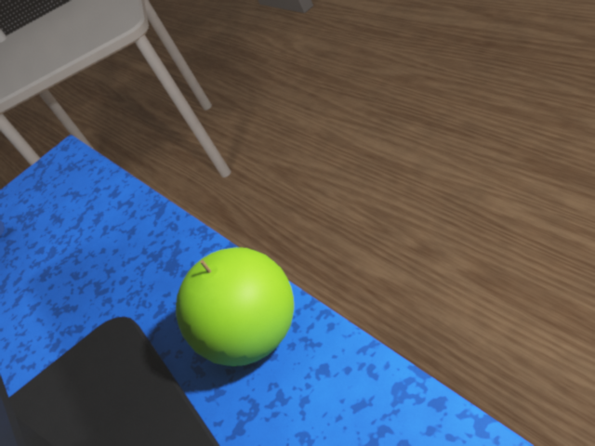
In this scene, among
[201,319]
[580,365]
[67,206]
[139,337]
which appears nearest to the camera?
[201,319]

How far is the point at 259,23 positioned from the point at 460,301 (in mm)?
1478

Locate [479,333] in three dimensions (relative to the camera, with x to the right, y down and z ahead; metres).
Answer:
(0.311, 0.189, 1.215)

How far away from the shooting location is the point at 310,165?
1.746 meters

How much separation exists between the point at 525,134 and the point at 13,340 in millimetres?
1196

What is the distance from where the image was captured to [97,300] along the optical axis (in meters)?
0.600

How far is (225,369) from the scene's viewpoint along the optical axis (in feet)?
1.597

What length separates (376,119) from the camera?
176.7 cm

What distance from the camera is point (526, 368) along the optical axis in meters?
1.134

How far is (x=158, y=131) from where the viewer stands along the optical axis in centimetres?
218.8

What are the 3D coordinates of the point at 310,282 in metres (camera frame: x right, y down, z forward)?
(0.028, 0.124, 1.464)

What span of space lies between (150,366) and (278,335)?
110mm

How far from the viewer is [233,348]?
0.441 m

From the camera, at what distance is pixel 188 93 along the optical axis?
228.5cm

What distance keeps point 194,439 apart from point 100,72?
8.103ft

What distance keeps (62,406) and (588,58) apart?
145.6 centimetres

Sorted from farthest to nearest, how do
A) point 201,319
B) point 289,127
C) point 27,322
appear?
point 289,127, point 27,322, point 201,319

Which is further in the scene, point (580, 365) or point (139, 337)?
point (580, 365)

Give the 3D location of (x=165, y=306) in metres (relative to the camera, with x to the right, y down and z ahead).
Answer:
(-0.104, 0.065, 0.558)

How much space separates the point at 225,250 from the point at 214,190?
139.0 centimetres

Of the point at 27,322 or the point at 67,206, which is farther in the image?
the point at 67,206

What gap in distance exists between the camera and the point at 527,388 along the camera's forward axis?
3.638 ft

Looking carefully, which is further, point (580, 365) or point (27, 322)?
point (580, 365)
